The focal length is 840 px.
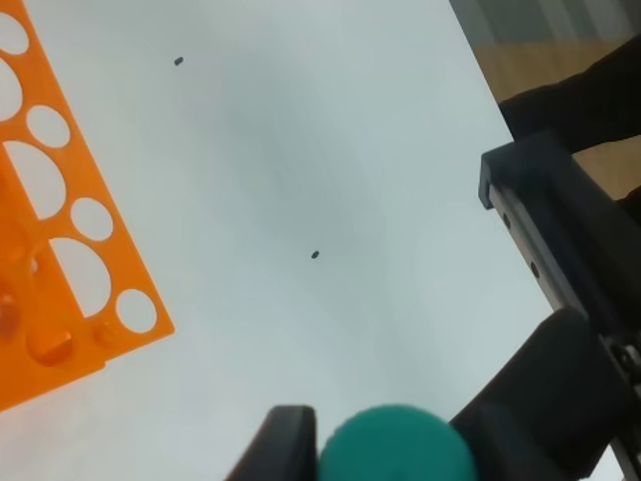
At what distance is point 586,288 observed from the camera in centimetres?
18.0

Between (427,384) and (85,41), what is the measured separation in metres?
0.260

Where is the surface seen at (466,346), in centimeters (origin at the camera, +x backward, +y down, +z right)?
(-53.3, 6.8, 9.3)

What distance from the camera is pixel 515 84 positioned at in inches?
97.31

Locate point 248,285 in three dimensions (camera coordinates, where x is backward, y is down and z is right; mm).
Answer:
(-413, 22, -35)

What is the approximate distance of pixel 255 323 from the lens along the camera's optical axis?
407mm

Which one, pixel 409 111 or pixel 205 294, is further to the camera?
pixel 409 111

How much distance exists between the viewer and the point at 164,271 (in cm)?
37.9

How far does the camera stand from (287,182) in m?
0.465

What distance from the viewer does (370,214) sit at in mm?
511

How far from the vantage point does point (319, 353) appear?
0.431 m

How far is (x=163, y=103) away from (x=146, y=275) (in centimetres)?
14.4

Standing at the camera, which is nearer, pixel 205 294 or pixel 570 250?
pixel 570 250

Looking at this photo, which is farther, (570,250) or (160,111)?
(160,111)

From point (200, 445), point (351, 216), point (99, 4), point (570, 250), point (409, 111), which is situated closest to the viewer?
point (570, 250)

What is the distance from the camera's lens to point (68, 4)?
0.399 meters

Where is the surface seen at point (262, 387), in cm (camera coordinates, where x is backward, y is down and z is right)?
(-39.4, 6.9, -2.7)

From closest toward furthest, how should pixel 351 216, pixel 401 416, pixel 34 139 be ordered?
pixel 401 416 < pixel 34 139 < pixel 351 216

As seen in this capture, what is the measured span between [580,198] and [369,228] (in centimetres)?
31.6

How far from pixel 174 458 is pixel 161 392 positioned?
27 mm

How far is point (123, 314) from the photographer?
11.60 inches

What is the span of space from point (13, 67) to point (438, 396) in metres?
0.300

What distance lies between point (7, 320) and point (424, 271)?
0.304 meters
